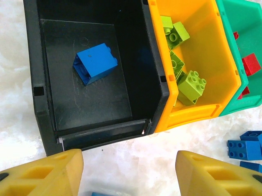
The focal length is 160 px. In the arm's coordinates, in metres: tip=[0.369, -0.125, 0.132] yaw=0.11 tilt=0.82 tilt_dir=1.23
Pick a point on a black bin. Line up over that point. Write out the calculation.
Black bin: at (39, 61)
Where the gripper would land: (89, 149)
Offset right in the picture ≈ -0.059 m
Offset up in the picture ≈ 0.067 m
Picture right, in the arm's axes = (cos(yaw), sin(yaw)) = (cos(0.11), sin(0.11)) = (0.994, 0.110)
Picture up, in the arm's axes = (-sin(yaw), cos(yaw)) = (-0.110, 0.994)
Move = offset right × picture right + offset up × picture up = -0.059 × (0.994, 0.110) + 0.067 × (-0.110, 0.994) = (-0.066, 0.060) m
Target = tip + move = (0.369, -0.125) + (-0.066, 0.060) = (0.303, -0.065) m
Length of the move = √((-0.066)² + 0.060²) = 0.089 m
Lined up already (within 0.02 m)? 0.089 ≥ 0.02, so no
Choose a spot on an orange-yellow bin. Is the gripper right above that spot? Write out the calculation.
Orange-yellow bin: at (208, 61)
Where the gripper would land: (89, 149)
Offset right in the picture ≈ 0.158 m
Offset up in the picture ≈ 0.128 m
Picture right, in the arm's axes = (cos(yaw), sin(yaw)) = (cos(0.11), sin(0.11)) = (0.994, 0.110)
Picture up, in the arm's axes = (-sin(yaw), cos(yaw)) = (-0.110, 0.994)
Move = offset right × picture right + offset up × picture up = 0.158 × (0.994, 0.110) + 0.128 × (-0.110, 0.994) = (0.143, 0.145) m
Target = tip + move = (0.369, -0.125) + (0.143, 0.145) = (0.512, 0.020) m
Length of the move = √(0.143² + 0.145²) = 0.204 m
Lined up (within 0.02 m)? 0.204 ≥ 0.02, so no
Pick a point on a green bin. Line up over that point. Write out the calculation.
Green bin: at (241, 24)
Where the gripper would land: (89, 149)
Offset right in the picture ≈ 0.250 m
Offset up in the picture ≈ 0.221 m
Picture right, in the arm's axes = (cos(yaw), sin(yaw)) = (cos(0.11), sin(0.11)) = (0.994, 0.110)
Picture up, in the arm's axes = (-sin(yaw), cos(yaw)) = (-0.110, 0.994)
Move = offset right × picture right + offset up × picture up = 0.250 × (0.994, 0.110) + 0.221 × (-0.110, 0.994) = (0.224, 0.247) m
Target = tip + move = (0.369, -0.125) + (0.224, 0.247) = (0.593, 0.122) m
Length of the move = √(0.224² + 0.247²) = 0.333 m
Lined up already (within 0.02 m)? 0.333 ≥ 0.02, so no
